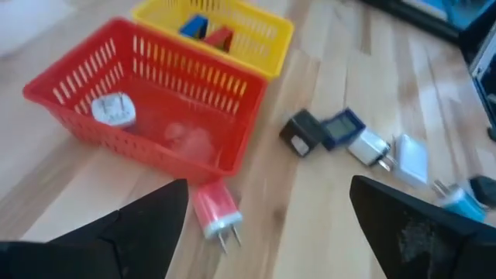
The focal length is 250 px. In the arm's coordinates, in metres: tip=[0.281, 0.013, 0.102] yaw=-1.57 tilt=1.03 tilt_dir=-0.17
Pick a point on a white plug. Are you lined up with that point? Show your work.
White plug: pixel (112, 108)
Where the gripper would land if it went straight down: (222, 253)
Offset right in the image ~ -0.105 m
Offset up in the image ~ 0.092 m
Image right, in the arm's axes = (cos(yaw), sin(yaw)) = (cos(-1.57), sin(-1.57)) = (0.001, -1.000)
Image up, in the arm's axes = (-sin(yaw), cos(yaw)) = (1.000, 0.001)
Move = offset right * image right + offset up * image up = -0.105 * (0.001, -1.000) + 0.092 * (1.000, 0.001) = (0.092, 0.105) m
Goal = tip + move = (0.281, 0.013) + (0.092, 0.105) = (0.373, 0.118) m
Length of the move = sqrt(0.092**2 + 0.105**2) = 0.140 m
Lined up (within 0.02 m)? 0.140 >= 0.02, so no
